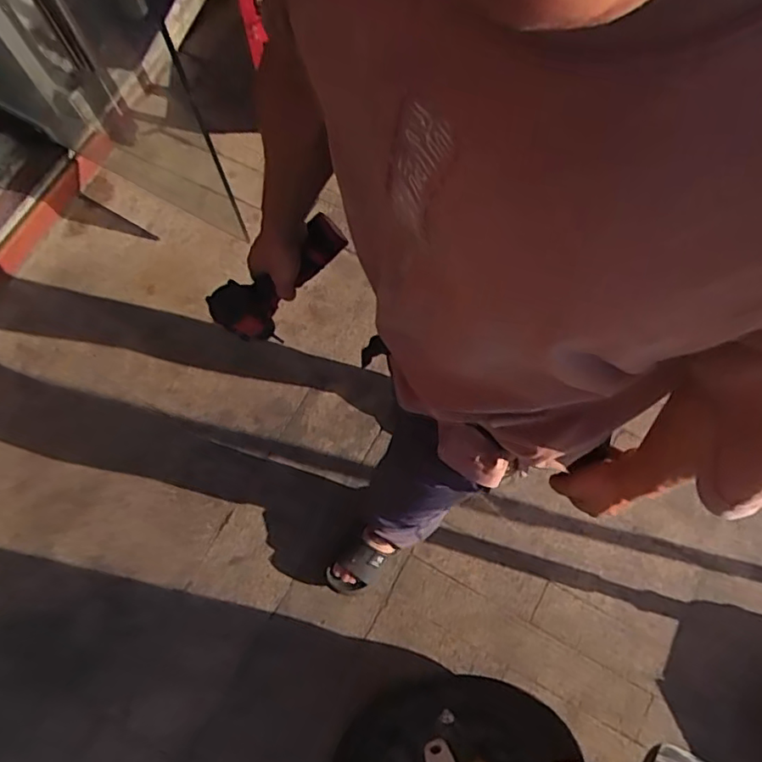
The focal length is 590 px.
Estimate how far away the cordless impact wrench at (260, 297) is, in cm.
79.6
